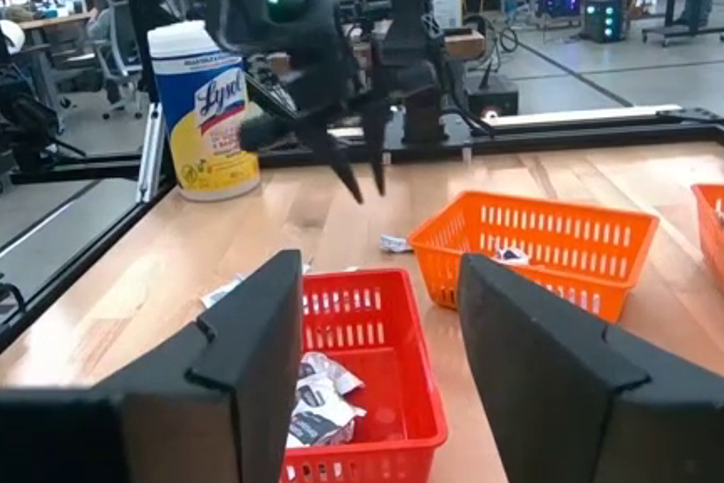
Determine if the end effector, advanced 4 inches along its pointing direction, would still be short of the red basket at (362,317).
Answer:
yes
